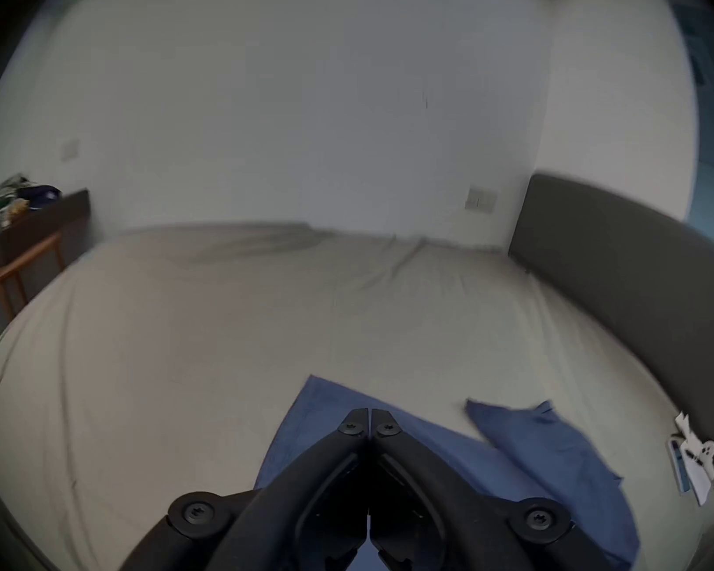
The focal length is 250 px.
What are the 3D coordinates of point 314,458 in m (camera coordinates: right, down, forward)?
(-0.014, 0.054, 0.066)

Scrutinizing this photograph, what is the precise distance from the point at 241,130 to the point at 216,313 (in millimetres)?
774

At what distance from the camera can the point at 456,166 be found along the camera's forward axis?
38.47 inches

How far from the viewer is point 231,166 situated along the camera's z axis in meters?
0.87

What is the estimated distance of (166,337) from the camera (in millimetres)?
366

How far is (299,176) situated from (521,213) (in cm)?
108.5

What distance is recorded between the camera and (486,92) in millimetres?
806

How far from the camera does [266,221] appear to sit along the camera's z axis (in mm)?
1001

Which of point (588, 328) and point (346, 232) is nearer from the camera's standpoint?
point (588, 328)

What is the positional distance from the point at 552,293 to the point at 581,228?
0.999 ft

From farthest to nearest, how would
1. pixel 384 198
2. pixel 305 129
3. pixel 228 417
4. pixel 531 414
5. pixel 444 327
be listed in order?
pixel 384 198 → pixel 305 129 → pixel 444 327 → pixel 531 414 → pixel 228 417

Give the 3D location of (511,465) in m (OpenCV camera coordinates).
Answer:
(0.206, 0.241, 0.235)

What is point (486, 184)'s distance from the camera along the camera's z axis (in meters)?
1.02

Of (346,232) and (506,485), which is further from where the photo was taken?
(346,232)

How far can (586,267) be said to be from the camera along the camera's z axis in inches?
27.38

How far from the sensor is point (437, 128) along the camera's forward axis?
2.918ft

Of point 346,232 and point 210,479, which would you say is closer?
point 210,479

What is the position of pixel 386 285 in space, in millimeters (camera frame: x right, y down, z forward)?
(78, -1, 656)

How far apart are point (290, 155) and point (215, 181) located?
1.072 feet

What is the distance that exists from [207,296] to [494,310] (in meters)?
0.72

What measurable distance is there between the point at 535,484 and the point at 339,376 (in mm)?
336

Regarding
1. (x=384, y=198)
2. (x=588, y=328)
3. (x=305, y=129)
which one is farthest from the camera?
(x=384, y=198)

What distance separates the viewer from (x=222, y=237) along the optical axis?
806 mm
